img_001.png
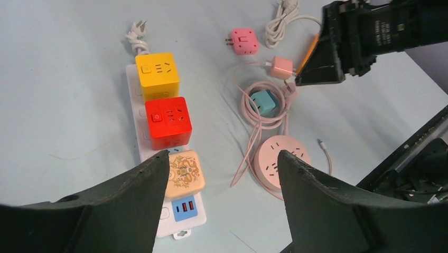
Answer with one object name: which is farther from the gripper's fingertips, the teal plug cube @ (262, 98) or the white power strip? teal plug cube
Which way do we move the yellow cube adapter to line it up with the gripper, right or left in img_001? right
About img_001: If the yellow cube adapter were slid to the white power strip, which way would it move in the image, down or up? down
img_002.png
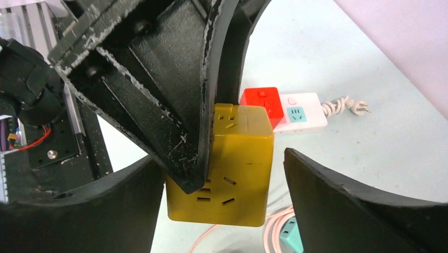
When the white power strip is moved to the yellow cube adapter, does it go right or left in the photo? left
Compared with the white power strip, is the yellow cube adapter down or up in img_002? down
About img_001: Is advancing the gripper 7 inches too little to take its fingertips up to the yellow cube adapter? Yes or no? yes
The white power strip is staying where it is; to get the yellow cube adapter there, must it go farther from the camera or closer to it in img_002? farther
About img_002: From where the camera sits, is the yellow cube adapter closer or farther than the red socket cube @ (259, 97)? closer
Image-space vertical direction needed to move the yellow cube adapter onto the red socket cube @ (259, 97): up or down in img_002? up
